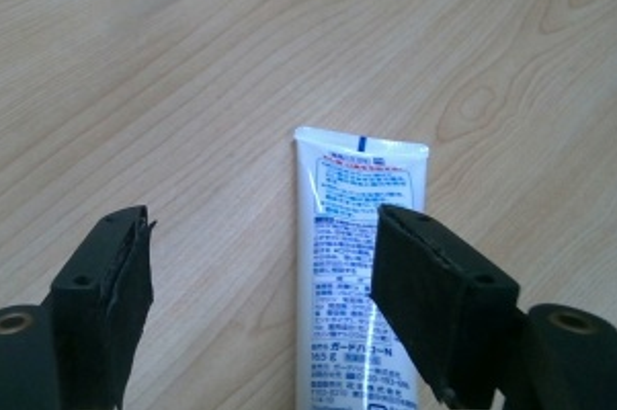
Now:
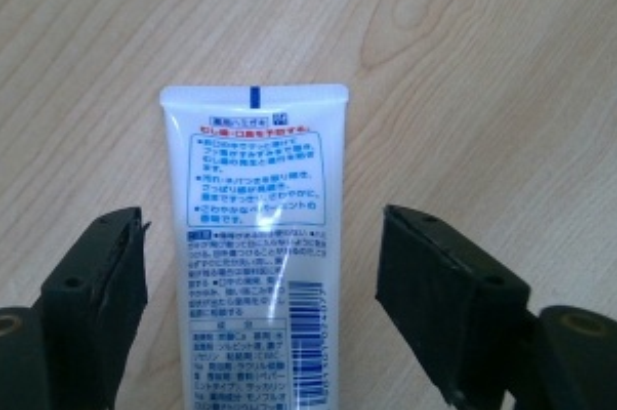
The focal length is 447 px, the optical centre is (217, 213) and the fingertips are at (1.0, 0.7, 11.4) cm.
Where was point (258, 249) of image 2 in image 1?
[367, 234]
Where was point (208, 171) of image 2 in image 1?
[329, 182]
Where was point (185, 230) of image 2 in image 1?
[313, 216]
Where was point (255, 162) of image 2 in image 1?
[361, 184]
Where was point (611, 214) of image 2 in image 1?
out of view
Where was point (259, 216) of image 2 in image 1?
[366, 215]
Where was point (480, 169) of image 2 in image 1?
[522, 222]
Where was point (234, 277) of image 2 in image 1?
[350, 249]
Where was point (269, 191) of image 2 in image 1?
[373, 201]
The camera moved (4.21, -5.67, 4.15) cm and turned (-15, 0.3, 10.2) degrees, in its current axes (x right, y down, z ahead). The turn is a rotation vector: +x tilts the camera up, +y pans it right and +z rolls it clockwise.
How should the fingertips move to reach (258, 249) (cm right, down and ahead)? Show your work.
In image 1: (367, 234)
Lens distortion: small
Corrected for the turn = (367, 234) rotated by (15, -0.3, -10.2) degrees = (360, 88)
Parallax in y = 88 − 249 = -161 px
Pixels from centre = 88 − 213 = -125 px
Depth = (focal length × move down − pixels from centre × move ahead) / parallax = (447 × (-5.67) − (-125) × 4.15) / (-161) = (-2534.49 − (-518.75)) / (-161) = -2015.74 / (-161) = 12.5 cm
Right of the camera = (x − centre x) × depth / focal length = (258 − 217) × 12.5 / 447 = 1.1 cm
Down from the camera = (y − centre y) × depth / focal length = (249 − 213) × 12.5 / 447 = 1.0 cm
Offset = (right, down, depth) − fingertips = (1.1, 1.0, 12.5) − (1.0, 0.7, 11.4) = (0.1, 0.3, 1.1) cm
If I closed now, would that point be between the fingertips? maybe
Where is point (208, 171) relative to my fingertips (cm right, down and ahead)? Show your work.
In image 1: (329, 182)
Lens distortion: small
Corrected for the turn = (329, 182) rotated by (15, -0.3, -10.2) degrees = (315, 39)
Parallax in y = 39 − 171 = -132 px
Pixels from centre = 39 − 213 = -174 px
Depth = (focal length × move down − pixels from centre × move ahead) / parallax = (447 × (-5.67) − (-174) × 4.15) / (-132) = (-2534.49 − (-722.1)) / (-132) = -1812.39 / (-132) = 13.7 cm
Right of the camera = (x − centre x) × depth / focal length = (208 − 217) × 13.7 / 447 = -0.3 cm
Down from the camera = (y − centre y) × depth / focal length = (171 − 213) × 13.7 / 447 = -1.3 cm
Offset = (right, down, depth) − fingertips = (-0.3, -1.3, 13.7) − (1.0, 0.7, 11.4) = (-1.3, -2.0, 2.3) cm
If I closed now, would that point be between the fingertips? no
